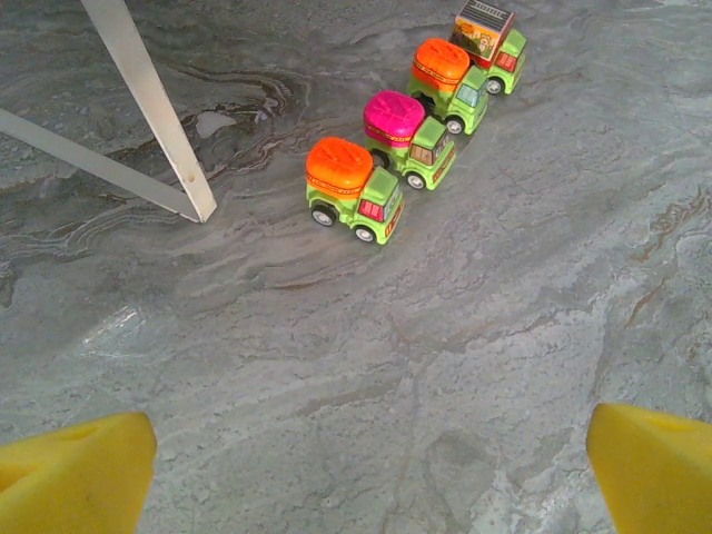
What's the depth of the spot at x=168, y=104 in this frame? 15.7 cm
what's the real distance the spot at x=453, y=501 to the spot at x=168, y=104 18.8 cm
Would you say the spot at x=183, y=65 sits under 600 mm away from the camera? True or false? True
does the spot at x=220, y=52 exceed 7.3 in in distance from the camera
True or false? True
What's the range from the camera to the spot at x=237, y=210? 22.4 cm
